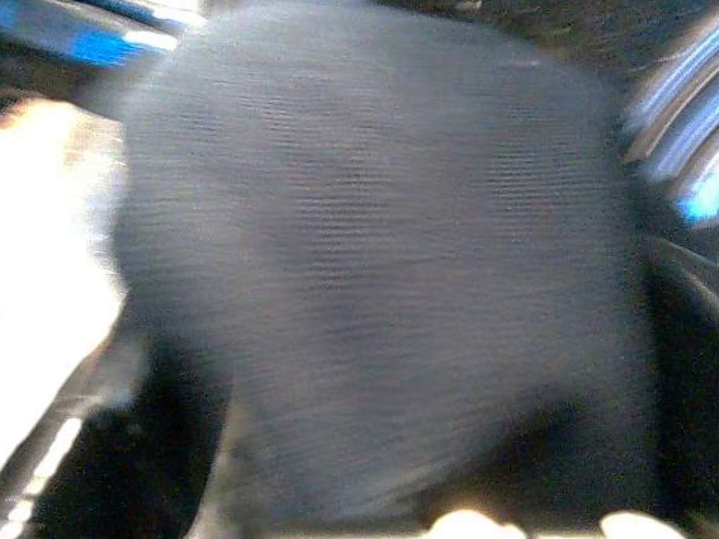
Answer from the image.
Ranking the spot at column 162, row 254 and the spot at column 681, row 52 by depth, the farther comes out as the spot at column 681, row 52.
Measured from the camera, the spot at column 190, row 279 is 6 cm away.
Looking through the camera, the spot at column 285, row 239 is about 6 cm away.
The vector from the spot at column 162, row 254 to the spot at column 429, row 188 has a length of 3 cm.
